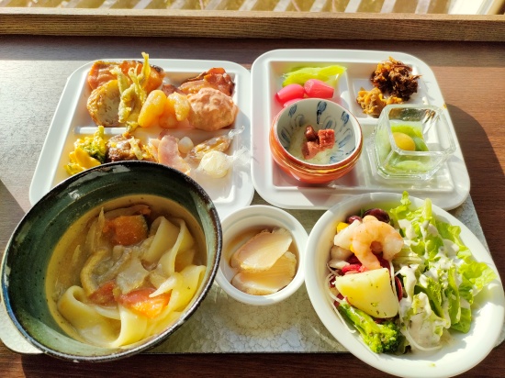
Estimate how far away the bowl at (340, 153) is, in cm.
41.7
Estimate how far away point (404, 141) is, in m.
0.41
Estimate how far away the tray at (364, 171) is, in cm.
46.1
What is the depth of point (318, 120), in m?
0.39
